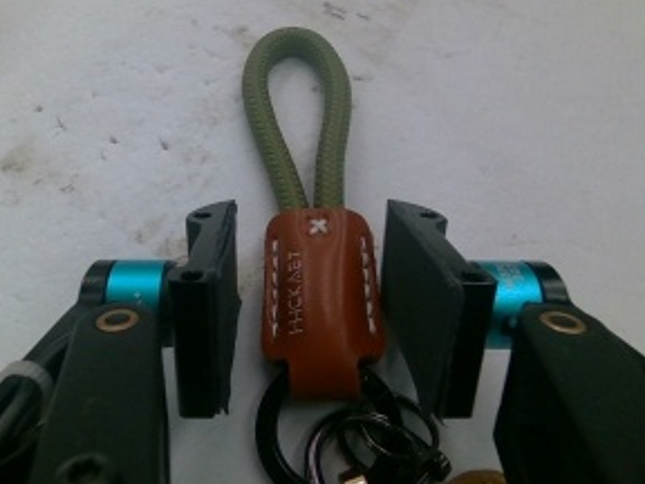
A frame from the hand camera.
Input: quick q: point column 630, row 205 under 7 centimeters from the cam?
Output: nope
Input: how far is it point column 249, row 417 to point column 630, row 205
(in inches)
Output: 4.3 inches
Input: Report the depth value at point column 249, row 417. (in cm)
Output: 9.7 centimeters
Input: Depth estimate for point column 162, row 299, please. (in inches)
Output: 3.0 inches
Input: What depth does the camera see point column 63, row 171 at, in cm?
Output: 11.9 centimeters
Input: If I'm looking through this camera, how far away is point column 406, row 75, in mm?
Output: 146 millimeters
